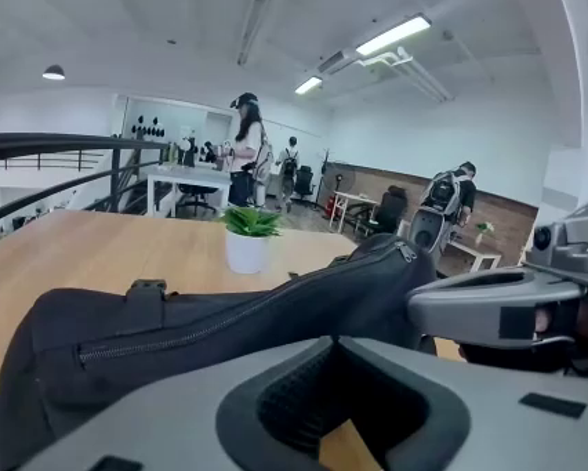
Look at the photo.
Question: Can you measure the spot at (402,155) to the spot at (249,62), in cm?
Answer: I'd say 439.5 centimeters.

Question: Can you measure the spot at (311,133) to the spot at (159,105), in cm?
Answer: I'd say 424.2 centimeters.

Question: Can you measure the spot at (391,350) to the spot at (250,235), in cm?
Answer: I'd say 39.2 centimeters.

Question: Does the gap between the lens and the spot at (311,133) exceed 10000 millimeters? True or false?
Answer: false

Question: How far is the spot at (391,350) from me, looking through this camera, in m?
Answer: Its depth is about 0.083 meters.

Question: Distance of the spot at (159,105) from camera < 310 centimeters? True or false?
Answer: false

